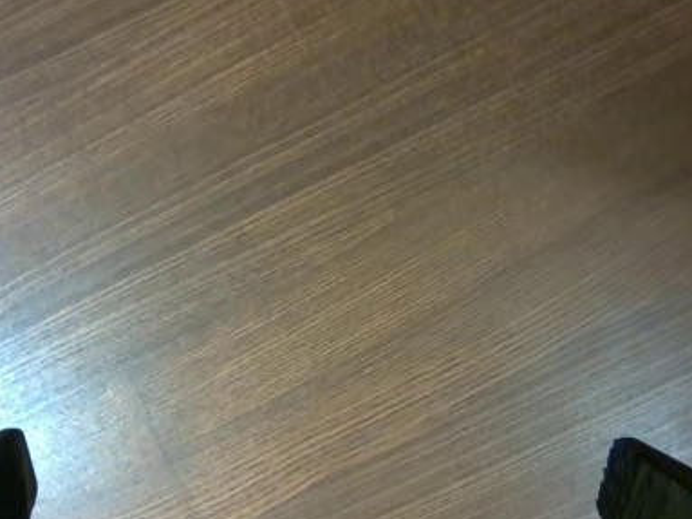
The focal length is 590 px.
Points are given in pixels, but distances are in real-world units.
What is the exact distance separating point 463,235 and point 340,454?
0.431 feet

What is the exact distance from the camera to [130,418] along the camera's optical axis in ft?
1.02

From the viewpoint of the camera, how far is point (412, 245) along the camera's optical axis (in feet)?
1.00

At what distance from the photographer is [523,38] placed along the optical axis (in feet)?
0.99

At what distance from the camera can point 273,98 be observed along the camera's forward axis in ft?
0.99

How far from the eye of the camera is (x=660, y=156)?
30.4cm

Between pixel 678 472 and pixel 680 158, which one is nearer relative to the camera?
pixel 678 472

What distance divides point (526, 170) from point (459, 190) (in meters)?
0.04

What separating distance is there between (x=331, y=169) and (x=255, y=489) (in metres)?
0.17

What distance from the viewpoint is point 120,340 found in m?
0.31

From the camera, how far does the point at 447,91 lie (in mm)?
303

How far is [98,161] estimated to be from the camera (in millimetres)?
303

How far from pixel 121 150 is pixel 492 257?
20.2 centimetres

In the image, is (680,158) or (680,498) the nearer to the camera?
(680,498)

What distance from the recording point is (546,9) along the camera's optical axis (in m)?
0.30

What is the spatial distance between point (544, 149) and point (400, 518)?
207 millimetres

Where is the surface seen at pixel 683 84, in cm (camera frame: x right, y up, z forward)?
(17.4, 9.0, 30.3)

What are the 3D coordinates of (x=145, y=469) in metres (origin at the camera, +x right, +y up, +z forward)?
(-0.107, -0.112, 0.311)

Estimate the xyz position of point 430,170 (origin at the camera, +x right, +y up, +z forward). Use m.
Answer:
(0.044, 0.046, 0.304)

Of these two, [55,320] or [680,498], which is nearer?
[680,498]

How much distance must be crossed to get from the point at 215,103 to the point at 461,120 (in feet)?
0.42
